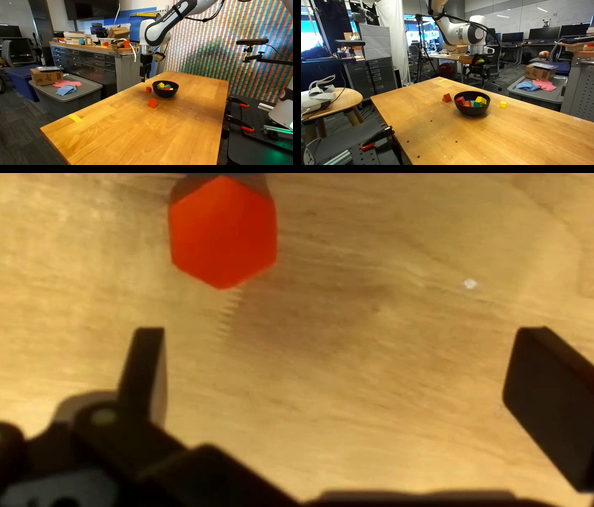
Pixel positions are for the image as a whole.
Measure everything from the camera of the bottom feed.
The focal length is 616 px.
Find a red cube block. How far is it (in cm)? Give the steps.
Location: (224, 234)
Edge pixels: (169, 233), (277, 232)
Apparent size = sqrt((277 - 169)**2 + (233 - 232)**2) = 108 px
Real size ~ 3.7 cm
Depth = focal length * real size / apparent size = 616 * 3.7 / 108 = 21.1 cm
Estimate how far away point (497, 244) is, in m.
0.244
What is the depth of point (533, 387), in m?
0.145
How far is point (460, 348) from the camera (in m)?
0.260
